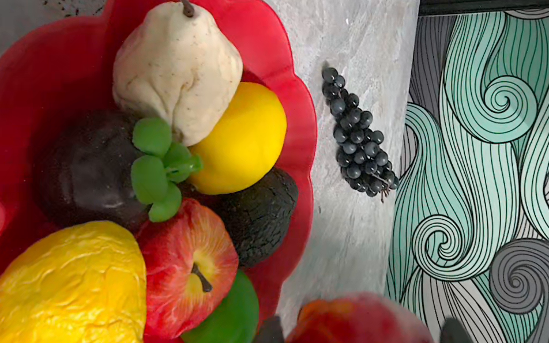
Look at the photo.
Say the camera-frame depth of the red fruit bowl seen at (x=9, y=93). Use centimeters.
17.5
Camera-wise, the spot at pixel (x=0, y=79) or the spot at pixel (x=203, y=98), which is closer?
spot at pixel (x=0, y=79)
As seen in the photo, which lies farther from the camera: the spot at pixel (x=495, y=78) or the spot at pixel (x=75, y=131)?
spot at pixel (x=495, y=78)
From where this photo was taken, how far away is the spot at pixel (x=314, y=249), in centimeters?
48.6
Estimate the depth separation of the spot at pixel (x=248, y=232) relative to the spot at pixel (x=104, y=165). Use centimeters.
9.3
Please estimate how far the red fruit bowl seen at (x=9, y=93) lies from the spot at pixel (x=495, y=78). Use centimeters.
80.8
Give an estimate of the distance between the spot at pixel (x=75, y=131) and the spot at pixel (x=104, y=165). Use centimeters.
2.2
